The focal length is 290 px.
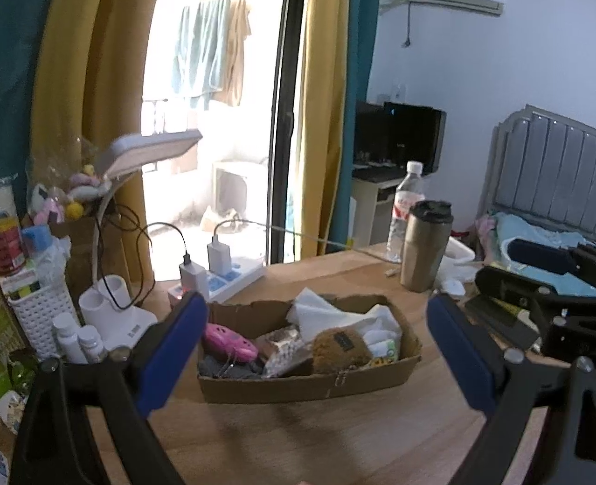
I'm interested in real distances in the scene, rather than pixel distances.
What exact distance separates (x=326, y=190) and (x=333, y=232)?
225mm

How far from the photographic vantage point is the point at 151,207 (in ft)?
6.767

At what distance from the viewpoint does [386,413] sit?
289 millimetres

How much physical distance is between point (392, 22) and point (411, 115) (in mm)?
891

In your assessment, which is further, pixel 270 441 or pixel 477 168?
pixel 477 168

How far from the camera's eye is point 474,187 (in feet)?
6.175

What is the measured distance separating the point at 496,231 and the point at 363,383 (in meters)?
1.626

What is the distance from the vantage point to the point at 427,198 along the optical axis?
6.822ft

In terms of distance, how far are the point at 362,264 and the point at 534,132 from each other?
6.453 ft

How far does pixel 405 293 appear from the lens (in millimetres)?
517

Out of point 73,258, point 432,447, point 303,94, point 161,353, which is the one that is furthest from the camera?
point 303,94

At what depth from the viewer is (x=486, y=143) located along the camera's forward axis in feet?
5.619

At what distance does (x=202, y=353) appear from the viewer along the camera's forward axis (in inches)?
12.03

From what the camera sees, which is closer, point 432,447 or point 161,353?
point 161,353

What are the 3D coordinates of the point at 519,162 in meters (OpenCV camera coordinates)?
(1.638, -0.557, 1.590)

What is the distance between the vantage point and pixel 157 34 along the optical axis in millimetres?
1253

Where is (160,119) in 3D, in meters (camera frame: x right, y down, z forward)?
(-0.909, -0.774, 1.585)

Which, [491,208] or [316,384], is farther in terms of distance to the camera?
[491,208]

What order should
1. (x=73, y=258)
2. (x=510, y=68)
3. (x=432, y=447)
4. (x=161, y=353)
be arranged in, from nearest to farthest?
1. (x=161, y=353)
2. (x=432, y=447)
3. (x=73, y=258)
4. (x=510, y=68)

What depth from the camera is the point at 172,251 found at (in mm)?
1976

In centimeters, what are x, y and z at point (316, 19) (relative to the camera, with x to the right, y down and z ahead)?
(5.9, -81.9, 82.3)

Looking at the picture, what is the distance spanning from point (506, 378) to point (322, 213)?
3.833ft

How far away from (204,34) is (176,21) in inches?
11.12
